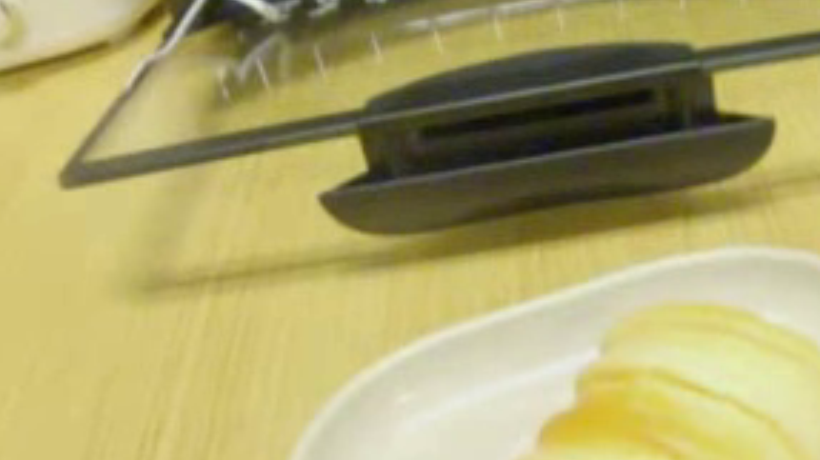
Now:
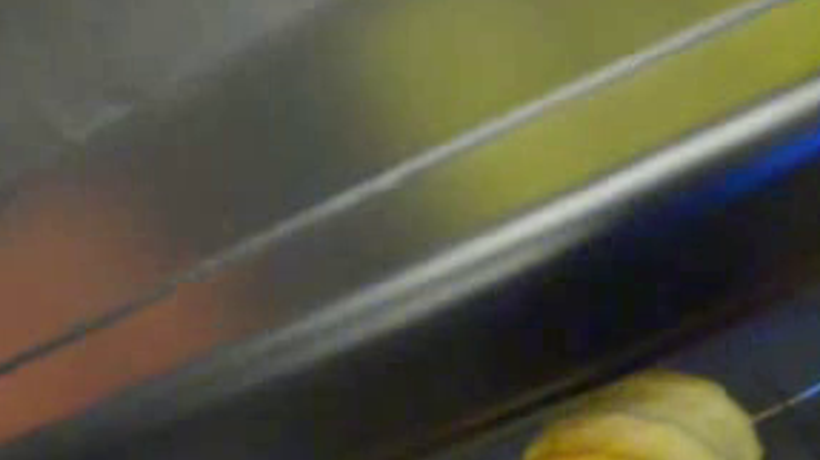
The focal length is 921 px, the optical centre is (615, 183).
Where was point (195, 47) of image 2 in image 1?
out of view
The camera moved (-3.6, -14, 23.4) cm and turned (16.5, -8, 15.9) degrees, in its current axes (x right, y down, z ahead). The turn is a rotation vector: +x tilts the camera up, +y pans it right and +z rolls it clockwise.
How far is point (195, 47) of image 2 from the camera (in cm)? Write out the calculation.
Match in image 1: out of view, so can't triangulate
Depth by eye ≈ 43.7 cm
